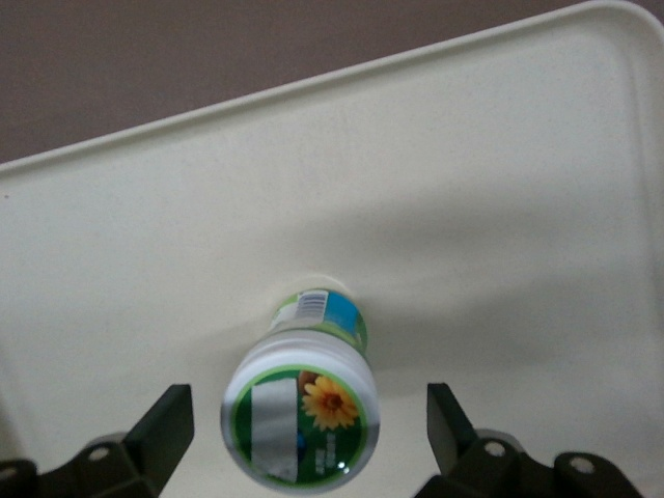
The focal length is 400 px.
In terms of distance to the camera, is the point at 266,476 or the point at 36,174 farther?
the point at 36,174

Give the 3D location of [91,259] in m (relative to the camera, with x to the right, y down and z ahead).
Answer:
(-0.131, 0.006, 0.213)

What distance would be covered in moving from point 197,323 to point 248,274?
4.0cm

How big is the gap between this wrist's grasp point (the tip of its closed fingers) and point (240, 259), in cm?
8.4

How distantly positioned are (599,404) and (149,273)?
254mm

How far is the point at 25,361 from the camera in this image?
224mm

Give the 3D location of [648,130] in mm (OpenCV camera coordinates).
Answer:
(151, -58, 191)

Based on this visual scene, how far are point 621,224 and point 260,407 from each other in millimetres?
194

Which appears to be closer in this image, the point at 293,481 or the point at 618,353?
the point at 293,481

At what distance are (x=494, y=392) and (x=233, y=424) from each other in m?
0.148

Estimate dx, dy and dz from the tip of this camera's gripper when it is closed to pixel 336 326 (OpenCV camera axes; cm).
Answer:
(1.0, -2.3, 0.5)

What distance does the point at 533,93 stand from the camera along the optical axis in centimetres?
19.2

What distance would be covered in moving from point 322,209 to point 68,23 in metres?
0.154

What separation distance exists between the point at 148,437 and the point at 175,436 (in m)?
0.019

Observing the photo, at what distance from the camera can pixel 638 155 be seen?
0.636 ft

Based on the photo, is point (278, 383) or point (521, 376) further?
point (521, 376)

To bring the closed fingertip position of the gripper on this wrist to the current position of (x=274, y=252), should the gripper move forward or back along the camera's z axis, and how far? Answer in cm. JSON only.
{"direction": "forward", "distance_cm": 5.4}

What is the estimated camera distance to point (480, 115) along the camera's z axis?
194mm

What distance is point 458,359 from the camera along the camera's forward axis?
0.215m

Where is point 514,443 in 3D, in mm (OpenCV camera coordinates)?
(44, 48, 97)

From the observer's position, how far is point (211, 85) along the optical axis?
0.197 meters

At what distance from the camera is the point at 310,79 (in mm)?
189

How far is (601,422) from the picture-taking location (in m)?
0.218

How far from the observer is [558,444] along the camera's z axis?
0.726ft

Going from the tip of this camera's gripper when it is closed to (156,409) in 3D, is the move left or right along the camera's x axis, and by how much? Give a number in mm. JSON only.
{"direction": "left", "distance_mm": 44}

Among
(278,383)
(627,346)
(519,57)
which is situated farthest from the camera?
(627,346)

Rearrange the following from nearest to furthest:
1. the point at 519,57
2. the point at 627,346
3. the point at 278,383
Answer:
1. the point at 278,383
2. the point at 519,57
3. the point at 627,346
